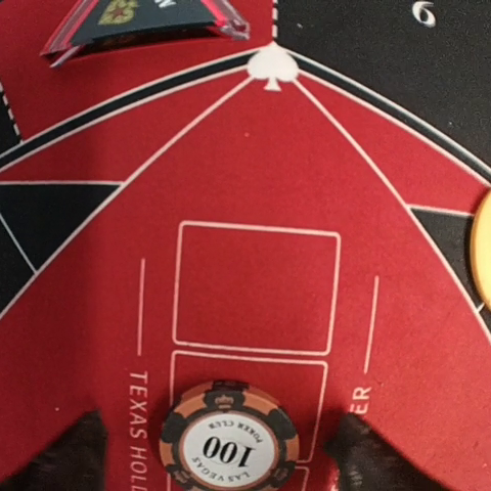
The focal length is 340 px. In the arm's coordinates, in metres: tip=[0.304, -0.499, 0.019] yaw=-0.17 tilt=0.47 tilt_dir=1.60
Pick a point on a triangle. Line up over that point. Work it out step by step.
Triangle: pixel (2, 271)
Going straight down, the gripper lands at: (221, 434)
Offset right in the picture ≈ -0.075 m
Offset up in the picture ≈ 0.048 m
Picture right, in the arm's axes = (cos(yaw), sin(yaw)) = (cos(-0.17), sin(-0.17)) = (0.986, -0.169)
Picture up, in the arm's axes = (-sin(yaw), cos(yaw)) = (0.169, 0.986)
Move = offset right × picture right + offset up × picture up = -0.075 × (0.986, -0.169) + 0.048 × (0.169, 0.986) = (-0.066, 0.060) m
Target = tip + move = (0.304, -0.499) + (-0.066, 0.060) = (0.238, -0.439) m
Length of the move = √((-0.066)² + 0.060²) = 0.089 m
Lined up to begin with (within 0.02 m)? 0.089 ≥ 0.02, so no
